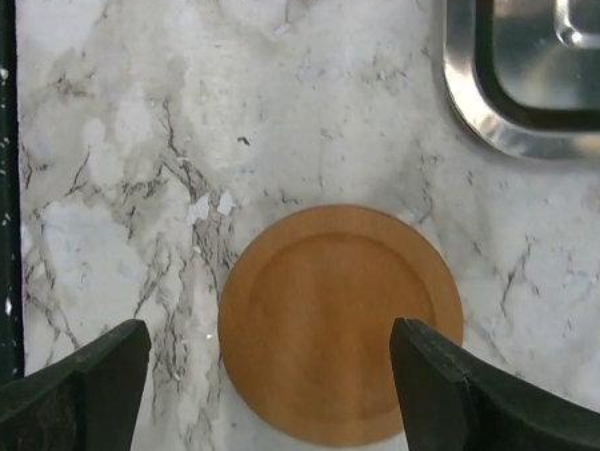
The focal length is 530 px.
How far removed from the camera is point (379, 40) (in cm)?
19.5

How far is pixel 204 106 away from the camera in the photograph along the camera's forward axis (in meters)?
0.201

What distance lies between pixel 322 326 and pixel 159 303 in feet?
0.211

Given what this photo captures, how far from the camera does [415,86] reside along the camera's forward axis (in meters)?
0.194

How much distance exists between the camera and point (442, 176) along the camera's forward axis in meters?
0.194

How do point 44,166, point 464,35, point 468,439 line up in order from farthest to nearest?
point 44,166
point 464,35
point 468,439

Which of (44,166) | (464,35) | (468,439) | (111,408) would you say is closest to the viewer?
(468,439)

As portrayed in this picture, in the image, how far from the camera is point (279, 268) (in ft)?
0.639

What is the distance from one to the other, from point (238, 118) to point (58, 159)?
73mm

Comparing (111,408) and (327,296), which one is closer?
(111,408)

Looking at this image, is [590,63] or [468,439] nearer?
[468,439]

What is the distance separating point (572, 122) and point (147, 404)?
7.47 inches

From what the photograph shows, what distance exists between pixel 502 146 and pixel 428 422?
108 millimetres

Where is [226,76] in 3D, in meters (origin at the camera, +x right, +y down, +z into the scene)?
(-0.028, -0.055, 0.200)

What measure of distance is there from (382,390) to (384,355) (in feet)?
0.043

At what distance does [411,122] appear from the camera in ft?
0.638

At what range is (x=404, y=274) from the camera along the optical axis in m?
0.191

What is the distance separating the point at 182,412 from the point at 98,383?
10.5 centimetres

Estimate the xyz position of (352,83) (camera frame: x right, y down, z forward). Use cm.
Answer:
(1.9, -5.2, 19.6)

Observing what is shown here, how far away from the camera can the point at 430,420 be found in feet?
0.359

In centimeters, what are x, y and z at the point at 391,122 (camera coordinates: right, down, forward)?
(3.3, -3.7, 19.5)

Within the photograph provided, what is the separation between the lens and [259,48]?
0.652 feet
